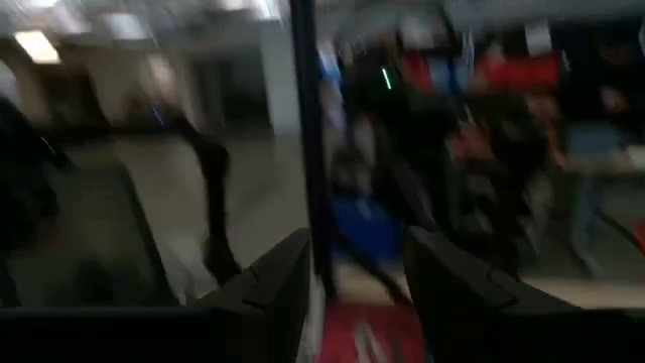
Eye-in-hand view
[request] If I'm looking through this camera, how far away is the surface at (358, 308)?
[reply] 71.2 cm.
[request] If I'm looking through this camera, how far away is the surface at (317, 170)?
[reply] 62.0 cm.
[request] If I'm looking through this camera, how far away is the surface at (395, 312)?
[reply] 68.7 cm.
